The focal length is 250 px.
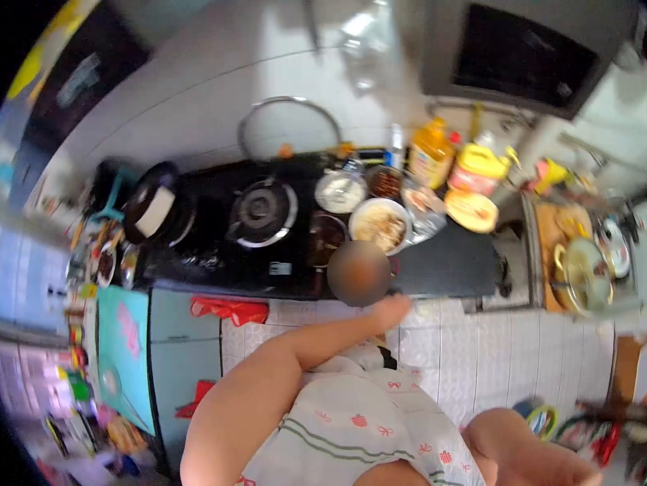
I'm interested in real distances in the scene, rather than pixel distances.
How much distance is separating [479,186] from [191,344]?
1.57m

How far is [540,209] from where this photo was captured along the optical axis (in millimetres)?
623

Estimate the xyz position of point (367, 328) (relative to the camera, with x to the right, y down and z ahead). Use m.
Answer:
(0.088, 0.178, 0.493)

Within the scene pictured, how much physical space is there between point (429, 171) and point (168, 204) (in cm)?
78.7

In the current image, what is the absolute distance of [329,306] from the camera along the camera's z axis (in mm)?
1470

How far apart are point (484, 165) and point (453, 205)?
6.51 inches

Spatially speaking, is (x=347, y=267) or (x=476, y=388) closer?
(x=347, y=267)

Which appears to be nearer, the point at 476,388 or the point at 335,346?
the point at 335,346

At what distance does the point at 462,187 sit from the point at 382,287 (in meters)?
0.39

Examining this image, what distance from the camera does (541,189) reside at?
625 millimetres

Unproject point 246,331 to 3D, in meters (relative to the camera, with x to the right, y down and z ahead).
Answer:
(-0.517, 0.569, 1.521)

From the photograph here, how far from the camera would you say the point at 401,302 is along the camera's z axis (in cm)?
56.2

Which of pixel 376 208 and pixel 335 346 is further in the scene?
pixel 376 208

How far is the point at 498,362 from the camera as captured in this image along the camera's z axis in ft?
3.71

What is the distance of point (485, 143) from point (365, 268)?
0.51m

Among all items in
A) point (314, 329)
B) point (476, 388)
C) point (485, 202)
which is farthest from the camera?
point (476, 388)

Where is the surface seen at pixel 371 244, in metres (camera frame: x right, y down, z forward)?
(0.133, 0.004, 0.685)

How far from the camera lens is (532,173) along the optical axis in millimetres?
639

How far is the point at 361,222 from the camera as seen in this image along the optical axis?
0.72m

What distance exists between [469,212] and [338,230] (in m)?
0.41

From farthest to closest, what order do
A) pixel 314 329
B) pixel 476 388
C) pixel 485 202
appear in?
pixel 476 388 > pixel 485 202 > pixel 314 329

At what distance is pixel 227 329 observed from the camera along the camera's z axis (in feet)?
4.98

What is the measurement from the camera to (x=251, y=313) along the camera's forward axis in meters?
1.25
